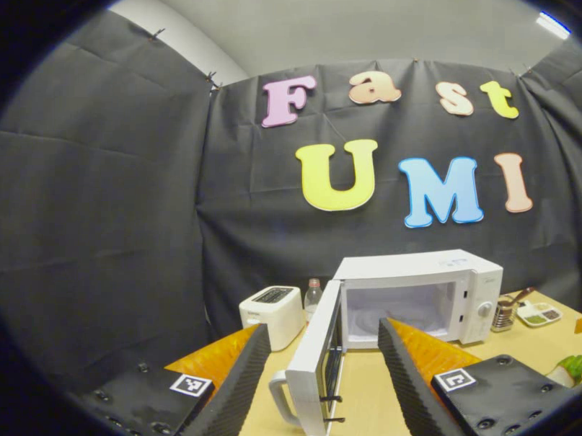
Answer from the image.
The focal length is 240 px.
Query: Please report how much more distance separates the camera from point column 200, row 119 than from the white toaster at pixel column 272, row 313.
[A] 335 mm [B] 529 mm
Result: B
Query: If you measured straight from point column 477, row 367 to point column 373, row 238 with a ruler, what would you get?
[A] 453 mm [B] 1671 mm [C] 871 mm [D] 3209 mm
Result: C
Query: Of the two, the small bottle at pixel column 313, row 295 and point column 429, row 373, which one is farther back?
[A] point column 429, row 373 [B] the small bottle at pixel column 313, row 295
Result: B
